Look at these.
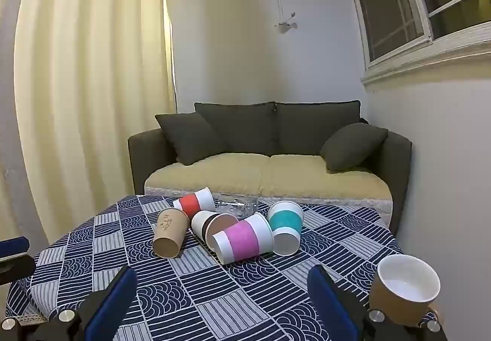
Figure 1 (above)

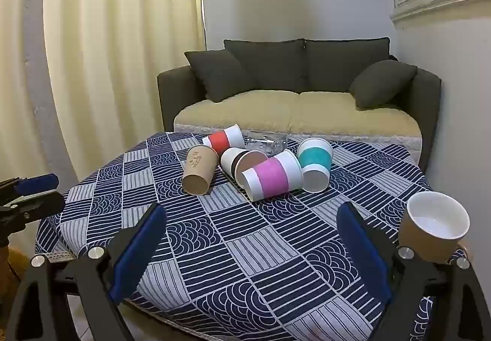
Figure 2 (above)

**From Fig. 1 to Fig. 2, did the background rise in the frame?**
yes

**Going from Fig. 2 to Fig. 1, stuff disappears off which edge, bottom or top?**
bottom

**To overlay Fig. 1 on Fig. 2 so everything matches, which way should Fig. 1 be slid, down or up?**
up

